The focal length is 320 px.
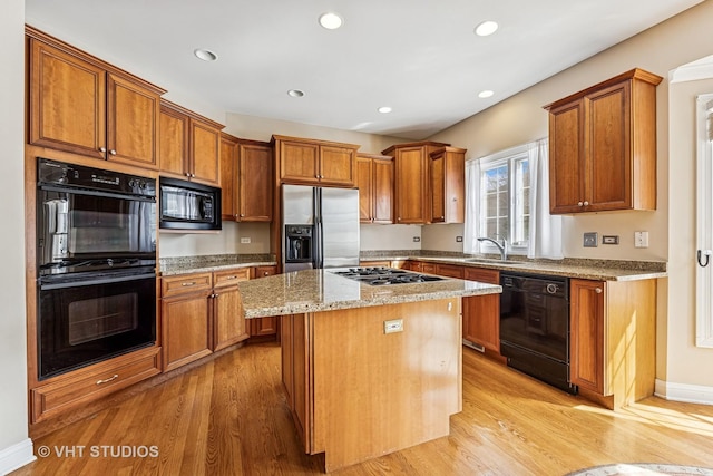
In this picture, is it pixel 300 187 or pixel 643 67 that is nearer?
pixel 643 67

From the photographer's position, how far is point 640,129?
2305 mm

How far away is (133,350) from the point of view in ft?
7.82

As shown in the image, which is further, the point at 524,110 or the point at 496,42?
the point at 524,110

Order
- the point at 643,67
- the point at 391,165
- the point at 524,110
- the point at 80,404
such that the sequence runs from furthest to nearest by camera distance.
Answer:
the point at 391,165 > the point at 524,110 > the point at 643,67 > the point at 80,404

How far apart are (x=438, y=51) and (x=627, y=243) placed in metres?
2.19

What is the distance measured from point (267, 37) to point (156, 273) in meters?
2.08

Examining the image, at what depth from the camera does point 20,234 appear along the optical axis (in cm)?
170

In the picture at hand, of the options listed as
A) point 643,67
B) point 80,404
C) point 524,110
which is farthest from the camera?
point 524,110

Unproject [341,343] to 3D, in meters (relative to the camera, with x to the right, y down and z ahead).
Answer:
(-0.07, 0.52, 1.57)

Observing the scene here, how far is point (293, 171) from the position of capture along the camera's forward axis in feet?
12.7

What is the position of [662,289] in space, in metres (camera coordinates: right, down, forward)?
(2.24, 0.38, 2.33)

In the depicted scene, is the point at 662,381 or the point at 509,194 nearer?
the point at 662,381

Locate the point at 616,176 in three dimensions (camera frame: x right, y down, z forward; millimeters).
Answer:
(1926, -454, 2357)

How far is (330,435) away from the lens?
5.12 feet

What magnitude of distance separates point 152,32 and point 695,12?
3.89 metres

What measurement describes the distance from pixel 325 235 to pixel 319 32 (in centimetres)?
211

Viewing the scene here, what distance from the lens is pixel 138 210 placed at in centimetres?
242

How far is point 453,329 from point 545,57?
2.54 meters

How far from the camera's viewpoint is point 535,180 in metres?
3.22

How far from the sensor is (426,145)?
444cm

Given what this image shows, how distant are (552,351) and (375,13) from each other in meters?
2.84

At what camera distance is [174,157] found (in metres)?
2.94
